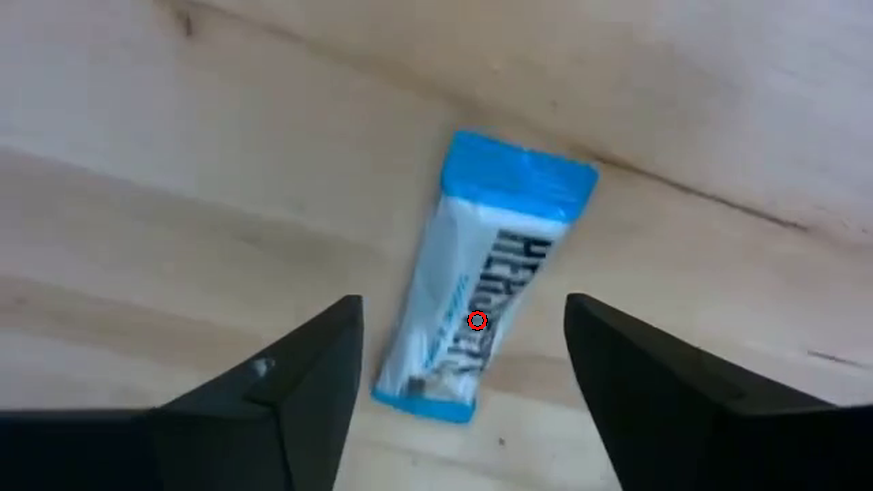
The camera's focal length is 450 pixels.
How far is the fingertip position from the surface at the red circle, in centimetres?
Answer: Measured at the fingertips, my distance to the surface at the red circle is 1.1cm.
